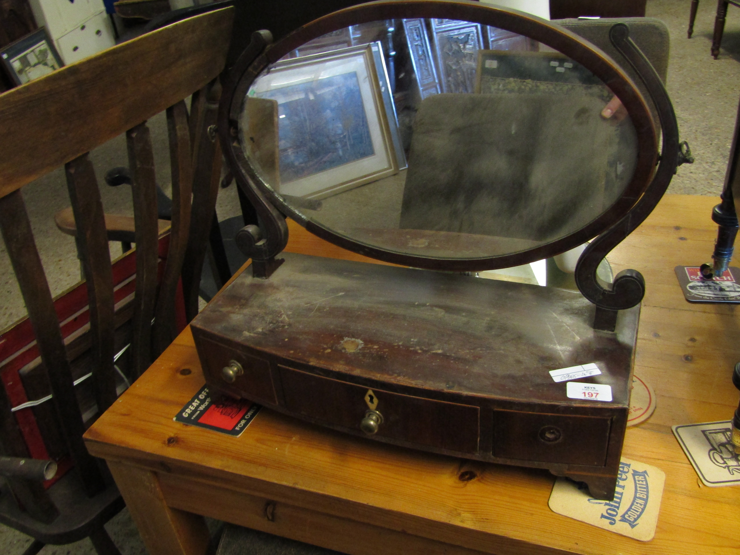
Judging by eye, the scrolled mirror support @ [648, 200] is 74.5 centimetres from the camera.
The distance from the camera to the spot at pixel [596, 427] comes out to 74.0 centimetres.
The distance between the lens and the chair back slat @ [94, 271] is 89.5 centimetres.
Judging by eye, the oval mirror glass is 83.0 centimetres from the camera.
The mahogany base box lies at roughly 79.0 centimetres from the camera.
The beer mat @ [623, 505] appears at a camera distance of 77.0 centimetres.
In this image, the depth of the round coaster @ [640, 402] is roughly 86.3 centimetres.
